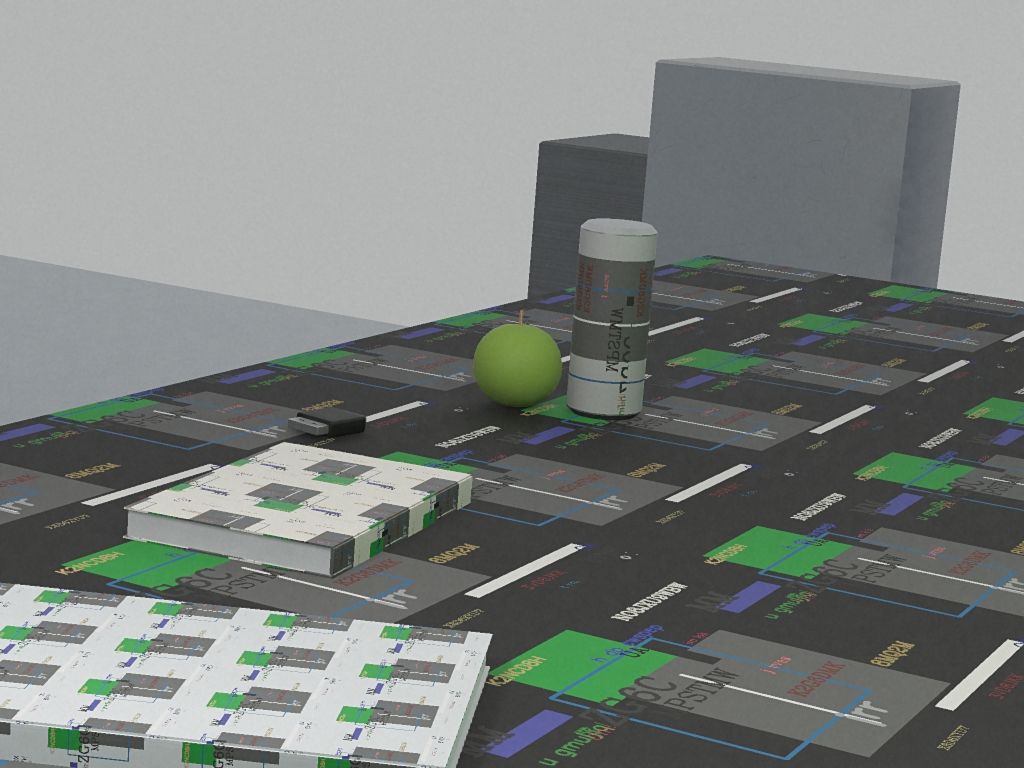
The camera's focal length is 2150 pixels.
measured distance the spot at <370, 462> to the can @ <611, 318>	28 centimeters.
direct distance the book @ <300, 508>–the plug @ <328, 422>	23 centimeters.
the spot at <516, 371> distance from the spot at <272, 458>	27 centimeters.
the spot at <780, 399> to the spot at <827, 669> straight line	61 centimeters.
